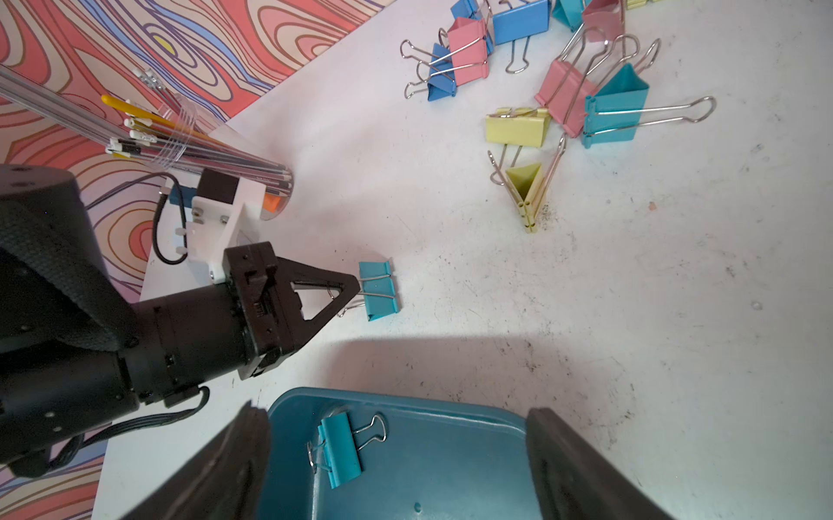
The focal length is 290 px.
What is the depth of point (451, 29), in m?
0.297
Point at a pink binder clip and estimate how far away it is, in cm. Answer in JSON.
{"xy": [608, 18], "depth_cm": 24.3}
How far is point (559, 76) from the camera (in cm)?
24.4
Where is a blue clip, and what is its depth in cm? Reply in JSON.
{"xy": [339, 464], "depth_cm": 25.6}
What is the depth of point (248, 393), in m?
0.359
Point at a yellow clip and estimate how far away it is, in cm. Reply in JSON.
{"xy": [519, 127], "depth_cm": 26.3}
